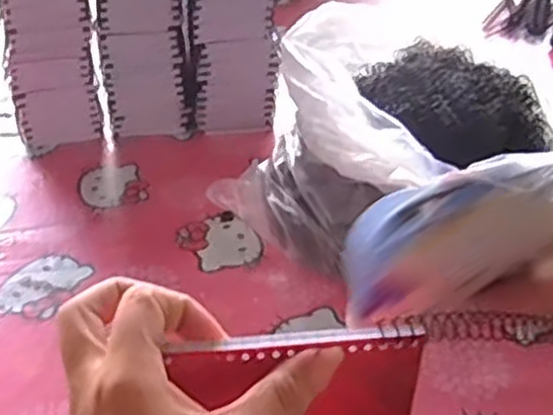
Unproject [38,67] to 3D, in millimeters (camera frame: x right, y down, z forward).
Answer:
(-268, -157, 808)

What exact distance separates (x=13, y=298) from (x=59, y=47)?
0.298m

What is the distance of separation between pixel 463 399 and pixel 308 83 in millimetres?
277

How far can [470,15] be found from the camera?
117.8 centimetres

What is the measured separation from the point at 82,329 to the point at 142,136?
23.13 inches

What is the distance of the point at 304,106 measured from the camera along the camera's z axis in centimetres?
65.3

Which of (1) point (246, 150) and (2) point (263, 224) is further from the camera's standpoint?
(1) point (246, 150)

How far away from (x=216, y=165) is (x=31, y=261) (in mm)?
231

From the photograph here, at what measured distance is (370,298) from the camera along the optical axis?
36.7 centimetres

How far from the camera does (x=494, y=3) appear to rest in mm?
1209

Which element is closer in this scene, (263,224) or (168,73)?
(263,224)

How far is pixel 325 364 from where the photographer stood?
1.037 feet

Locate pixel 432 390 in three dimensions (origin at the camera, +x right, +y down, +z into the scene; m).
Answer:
(0.113, 0.132, 0.586)

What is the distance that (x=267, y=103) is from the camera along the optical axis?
87.3cm

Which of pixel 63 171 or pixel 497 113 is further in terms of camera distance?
pixel 63 171

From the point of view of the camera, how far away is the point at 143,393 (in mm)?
278

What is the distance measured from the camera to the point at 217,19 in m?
0.816

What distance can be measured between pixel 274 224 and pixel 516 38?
1.921ft

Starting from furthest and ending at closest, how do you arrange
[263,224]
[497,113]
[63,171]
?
[63,171] > [263,224] > [497,113]

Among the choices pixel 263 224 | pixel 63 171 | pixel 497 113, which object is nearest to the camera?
pixel 497 113

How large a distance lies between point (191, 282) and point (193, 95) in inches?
10.68

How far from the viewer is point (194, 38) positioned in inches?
32.56

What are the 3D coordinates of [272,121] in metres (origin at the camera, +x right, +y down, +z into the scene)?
(-0.006, -0.104, 0.900)
